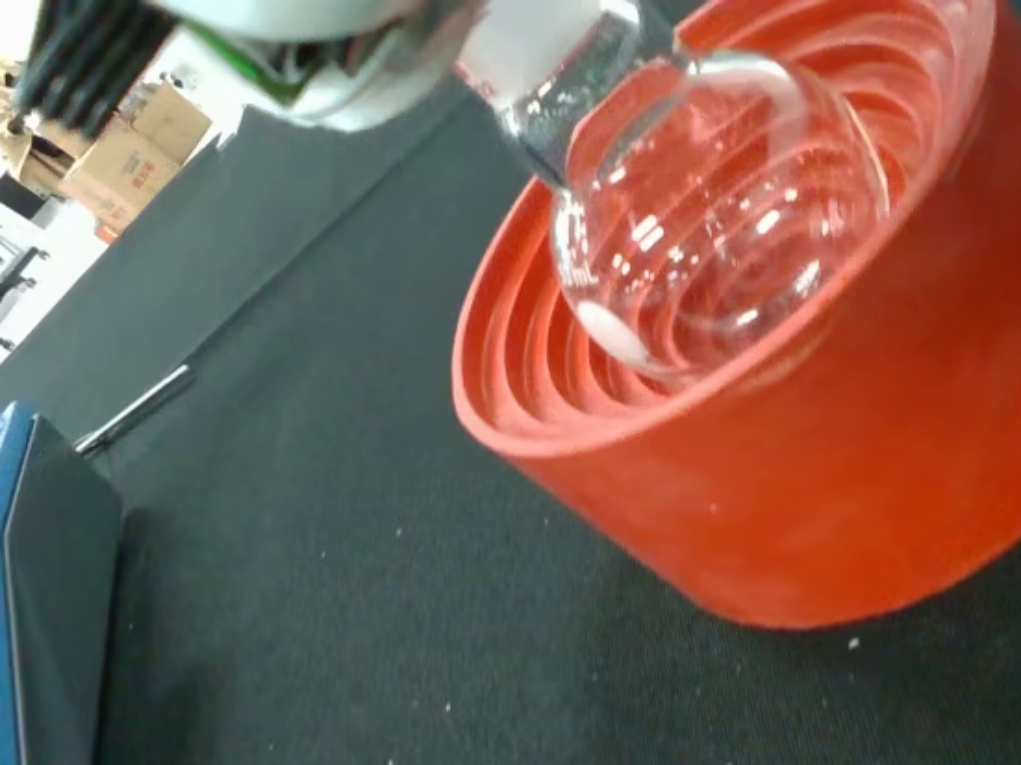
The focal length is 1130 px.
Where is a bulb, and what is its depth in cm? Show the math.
Location: (727, 189)
Endpoints: (578, 317), (827, 88)
Span in the image = sqrt((827 - 578)**2 + (317 - 88)**2) = 338 px
Real span ~ 4.7 cm
Distance = focal length * real span / span in the image = 1130 * 4.7 / 338 = 15.7 cm
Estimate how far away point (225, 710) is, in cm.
28.8
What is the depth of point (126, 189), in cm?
415.5
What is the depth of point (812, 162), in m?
0.157
